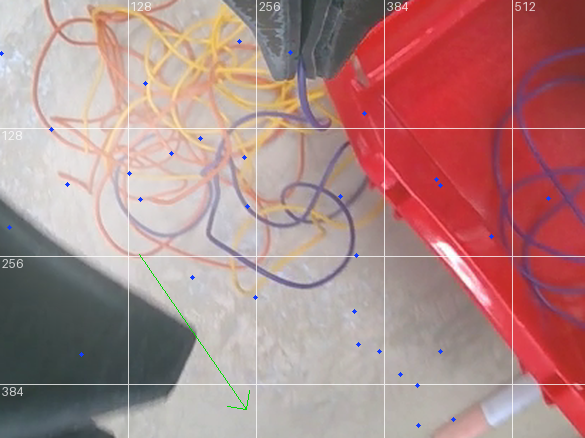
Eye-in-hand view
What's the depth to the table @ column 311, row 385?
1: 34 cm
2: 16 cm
1
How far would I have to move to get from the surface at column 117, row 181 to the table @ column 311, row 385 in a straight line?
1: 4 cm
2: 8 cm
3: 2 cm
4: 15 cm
4
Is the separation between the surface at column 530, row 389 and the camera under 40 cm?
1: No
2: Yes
2
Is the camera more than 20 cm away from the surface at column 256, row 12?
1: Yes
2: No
2
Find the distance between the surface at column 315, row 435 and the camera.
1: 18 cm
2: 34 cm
2
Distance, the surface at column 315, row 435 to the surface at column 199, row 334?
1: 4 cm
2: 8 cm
2
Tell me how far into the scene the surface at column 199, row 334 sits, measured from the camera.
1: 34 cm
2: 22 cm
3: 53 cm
1
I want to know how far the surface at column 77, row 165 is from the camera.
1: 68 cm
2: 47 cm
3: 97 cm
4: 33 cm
4
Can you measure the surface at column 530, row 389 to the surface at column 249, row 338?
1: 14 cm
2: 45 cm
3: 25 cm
1
